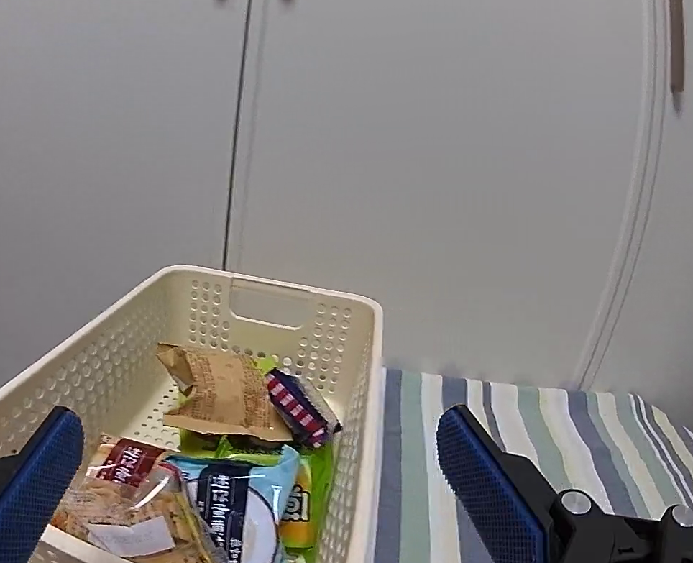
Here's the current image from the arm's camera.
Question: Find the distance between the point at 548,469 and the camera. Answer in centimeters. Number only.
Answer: 36

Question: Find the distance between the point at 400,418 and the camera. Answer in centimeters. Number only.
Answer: 40

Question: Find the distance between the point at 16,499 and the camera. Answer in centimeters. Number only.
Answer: 6

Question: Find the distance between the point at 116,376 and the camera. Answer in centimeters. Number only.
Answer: 29

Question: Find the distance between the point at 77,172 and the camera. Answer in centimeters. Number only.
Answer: 41

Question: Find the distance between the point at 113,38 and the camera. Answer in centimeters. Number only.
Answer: 36

